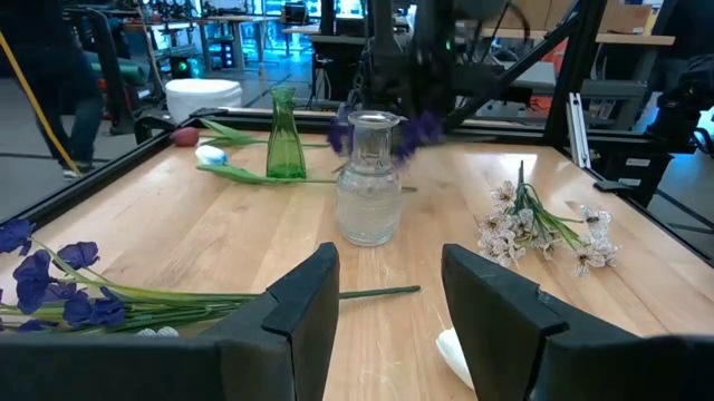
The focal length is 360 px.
Operator: In a 180-degree rotated copy of this photo, is the gripper to the right of the purple bloom at pixel column 30, row 274? Return JSON.
Robot: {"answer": "no"}
Operator: If this photo were mirrored horizontally, on which side of the purple bloom at pixel column 30, row 274 would the gripper appear, left or right? Return JSON.
Robot: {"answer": "left"}
